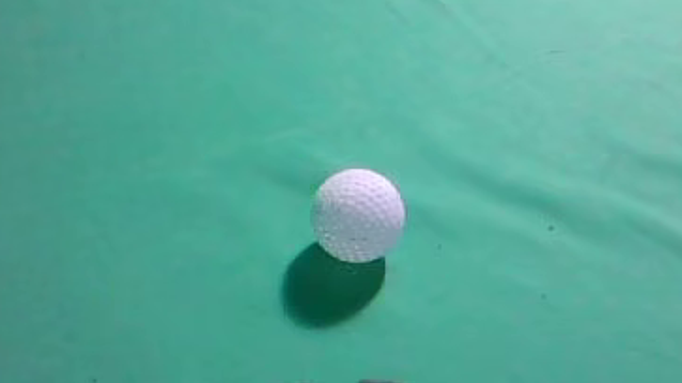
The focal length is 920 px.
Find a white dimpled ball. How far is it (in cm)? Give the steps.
Location: (356, 207)
Edges: (312, 215), (404, 215)
Span in the image = 404 - 312 = 92 px
True span ≈ 3.8 cm
Distance = focal length * true span / span in the image = 920 * 3.8 / 92 = 38.0 cm
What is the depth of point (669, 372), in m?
0.36
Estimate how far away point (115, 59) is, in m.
0.50
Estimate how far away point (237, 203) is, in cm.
42.3
